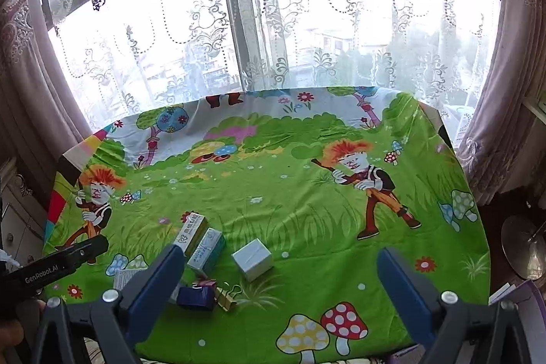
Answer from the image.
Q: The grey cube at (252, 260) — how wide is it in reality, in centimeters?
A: 4.5
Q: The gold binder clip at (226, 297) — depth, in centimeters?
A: 28.0
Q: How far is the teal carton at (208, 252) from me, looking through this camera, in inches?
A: 12.5
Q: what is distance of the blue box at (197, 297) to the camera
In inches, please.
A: 10.7
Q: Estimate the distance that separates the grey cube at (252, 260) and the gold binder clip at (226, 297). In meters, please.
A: 0.064
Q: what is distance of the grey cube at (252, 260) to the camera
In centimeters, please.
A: 29.5
